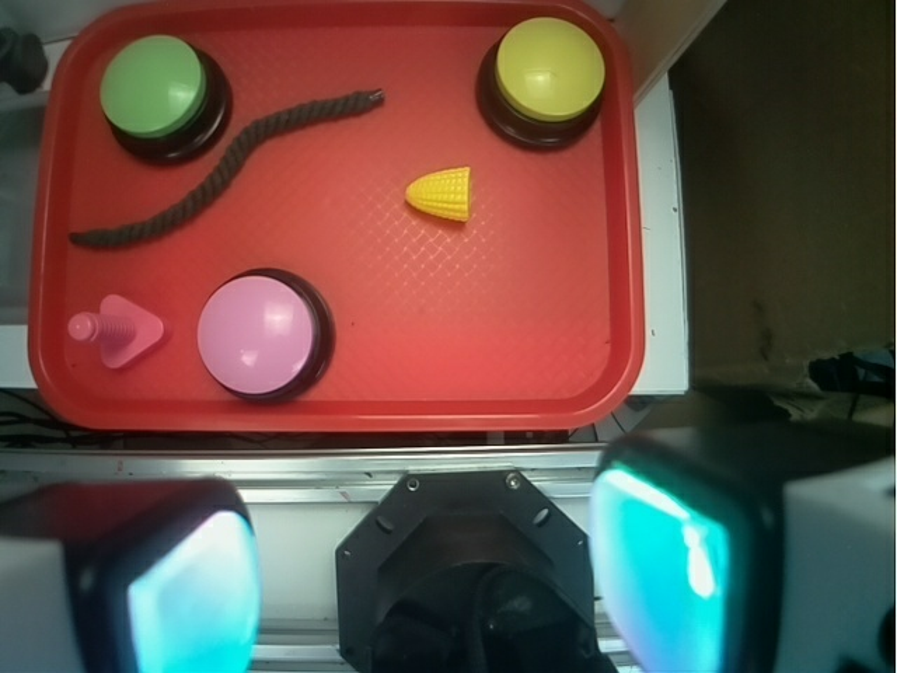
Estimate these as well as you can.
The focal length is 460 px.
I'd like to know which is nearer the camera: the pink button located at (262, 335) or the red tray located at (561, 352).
the pink button
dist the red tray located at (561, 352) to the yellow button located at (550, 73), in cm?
Just about 17.8 cm.
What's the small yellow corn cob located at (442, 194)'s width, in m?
0.028 m wide.
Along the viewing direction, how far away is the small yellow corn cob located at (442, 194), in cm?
It's about 28.8 cm away.
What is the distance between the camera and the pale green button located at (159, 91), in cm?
Its depth is about 27.5 cm.
